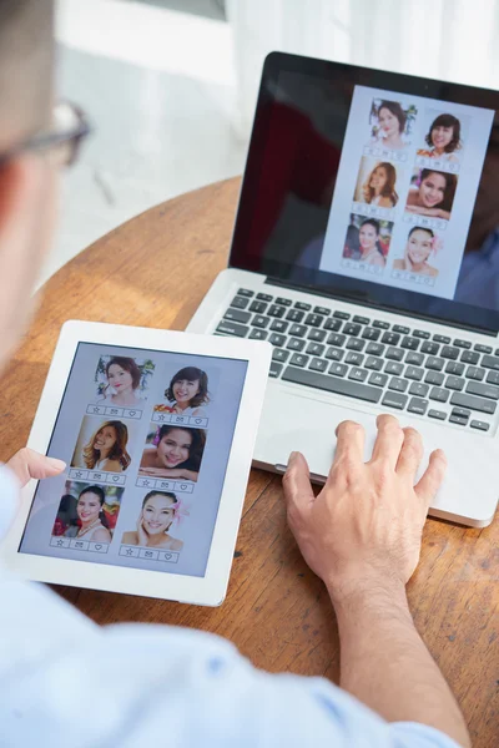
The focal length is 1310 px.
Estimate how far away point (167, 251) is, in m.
1.316
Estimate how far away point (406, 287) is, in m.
1.184
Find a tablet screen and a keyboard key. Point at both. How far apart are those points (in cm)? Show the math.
Tablet screen: at (139, 460), depth ≈ 102.7 cm
Keyboard key: at (332, 384), depth ≈ 113.3 cm
Gap in the image plane ≈ 16.9 cm
Depth gap = 113.3 - 102.7 = 10.6 cm
Total distance = √(gap in the image plane² + depth gap²) = √(16.9² + 10.6²) = 19.9 cm
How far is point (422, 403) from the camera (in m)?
1.110
